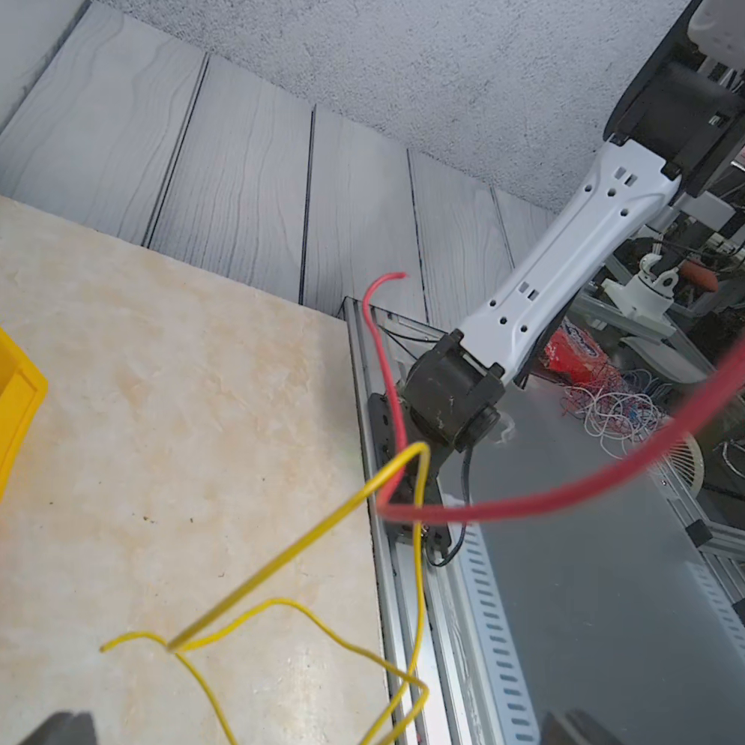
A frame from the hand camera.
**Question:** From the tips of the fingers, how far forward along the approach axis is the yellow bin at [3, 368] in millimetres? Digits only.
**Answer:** 300

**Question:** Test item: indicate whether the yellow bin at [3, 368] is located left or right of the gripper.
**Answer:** left

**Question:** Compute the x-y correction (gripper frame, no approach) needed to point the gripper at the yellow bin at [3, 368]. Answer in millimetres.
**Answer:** left: 227 / down: 39

